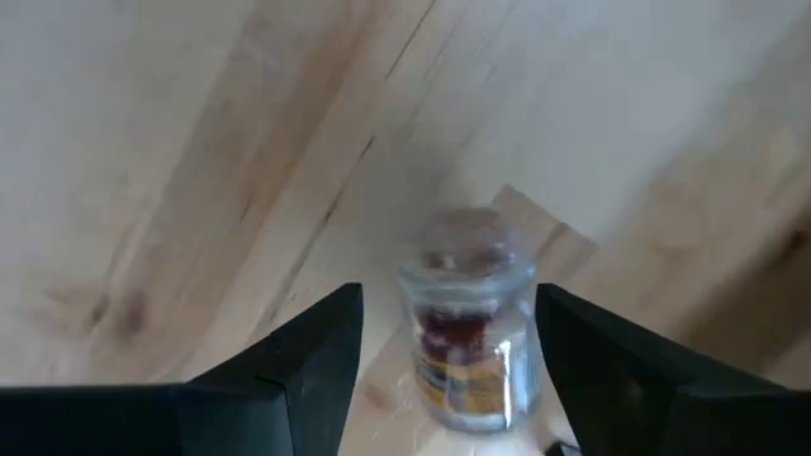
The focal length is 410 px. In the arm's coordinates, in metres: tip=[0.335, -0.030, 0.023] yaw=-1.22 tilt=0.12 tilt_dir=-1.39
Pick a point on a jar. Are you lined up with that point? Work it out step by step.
Jar: pixel (488, 337)
Going straight down, the gripper lands at: (434, 252)
Gap right in the image ≈ 0.012 m
Gap up in the image ≈ -0.015 m
Image right, in the arm's axes = (cos(yaw), sin(yaw)) = (cos(-1.22), sin(-1.22)) = (0.344, -0.939)
Image up, in the arm's axes = (-sin(yaw), cos(yaw)) = (0.939, 0.344)
Move = gap right · image right + gap up · image up = 0.012 · (0.344, -0.939) + (-0.015) · (0.939, 0.344) = (-0.010, -0.016) m
Target = tip + move = (0.335, -0.030) + (-0.010, -0.016) = (0.325, -0.046) m
Distance to move = √((-0.010)² + (-0.016)²) = 0.019 m
Lined up (within 0.02 m)? 0.019 < 0.02, so yes
